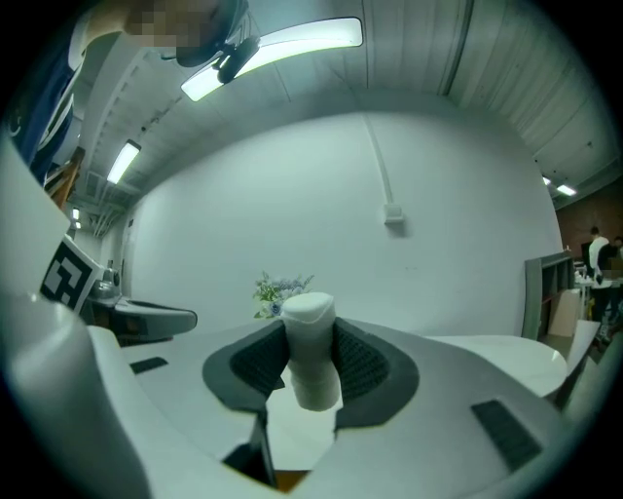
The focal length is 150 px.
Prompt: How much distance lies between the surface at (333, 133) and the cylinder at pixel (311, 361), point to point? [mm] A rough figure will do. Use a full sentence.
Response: Measured point to point, the surface at (333, 133) and the cylinder at pixel (311, 361) are 1125 millimeters apart.

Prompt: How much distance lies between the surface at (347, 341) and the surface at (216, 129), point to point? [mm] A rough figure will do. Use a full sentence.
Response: Measured point to point, the surface at (347, 341) and the surface at (216, 129) are 2109 millimeters apart.

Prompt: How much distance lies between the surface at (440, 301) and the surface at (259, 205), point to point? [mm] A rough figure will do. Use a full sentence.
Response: Measured point to point, the surface at (440, 301) and the surface at (259, 205) are 1111 millimeters apart.

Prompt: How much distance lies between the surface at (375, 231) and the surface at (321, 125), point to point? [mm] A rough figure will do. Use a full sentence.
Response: Measured point to point, the surface at (375, 231) and the surface at (321, 125) are 839 millimeters apart.

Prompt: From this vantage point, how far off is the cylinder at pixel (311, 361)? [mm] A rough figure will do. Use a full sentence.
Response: Seen from the camera, the cylinder at pixel (311, 361) lies at a depth of 88 millimeters.

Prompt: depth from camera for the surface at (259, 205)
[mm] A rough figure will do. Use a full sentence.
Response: The camera's distance to the surface at (259, 205) comes out to 850 millimeters.

